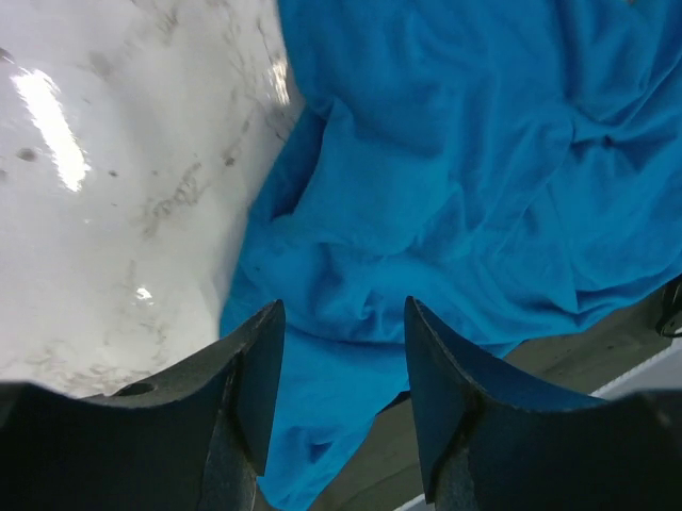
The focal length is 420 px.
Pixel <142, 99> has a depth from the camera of 15.6 centimetres.
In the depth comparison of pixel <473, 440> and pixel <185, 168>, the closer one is pixel <473, 440>.
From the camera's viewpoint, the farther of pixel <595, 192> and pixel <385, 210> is pixel <595, 192>.
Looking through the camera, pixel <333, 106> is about 16.9 centimetres away.
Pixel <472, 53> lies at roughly 19.4 centimetres from the camera.
